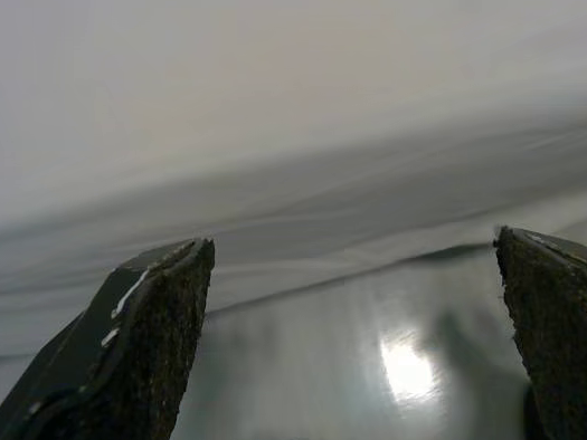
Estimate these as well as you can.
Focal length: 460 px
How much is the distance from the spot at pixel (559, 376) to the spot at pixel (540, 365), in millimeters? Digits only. 8
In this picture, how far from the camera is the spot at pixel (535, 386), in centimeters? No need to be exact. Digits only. 9
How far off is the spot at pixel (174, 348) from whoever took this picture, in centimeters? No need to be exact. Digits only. 9
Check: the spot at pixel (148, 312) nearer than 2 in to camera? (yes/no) No
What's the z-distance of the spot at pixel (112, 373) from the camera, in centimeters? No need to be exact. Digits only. 6
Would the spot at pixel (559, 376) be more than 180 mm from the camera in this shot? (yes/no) No
